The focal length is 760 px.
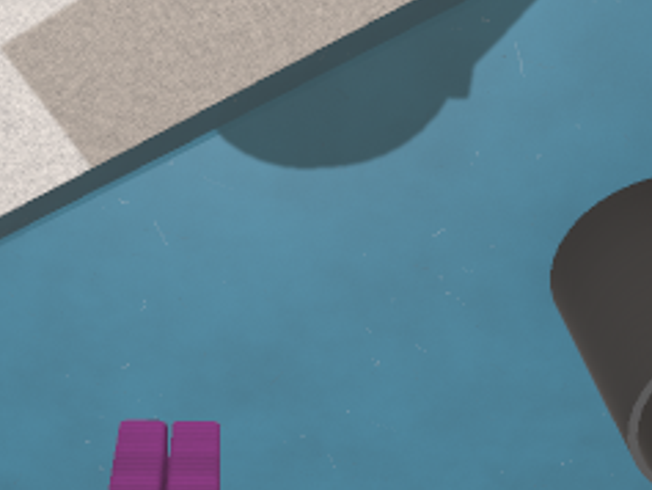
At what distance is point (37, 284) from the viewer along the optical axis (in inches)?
12.77

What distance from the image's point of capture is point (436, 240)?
1.058 ft

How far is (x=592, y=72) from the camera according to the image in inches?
11.14

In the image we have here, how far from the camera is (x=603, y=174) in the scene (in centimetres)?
30.9

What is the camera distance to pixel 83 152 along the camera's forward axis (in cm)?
96.5

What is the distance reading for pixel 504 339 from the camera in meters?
0.356

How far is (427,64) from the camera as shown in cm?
27.6
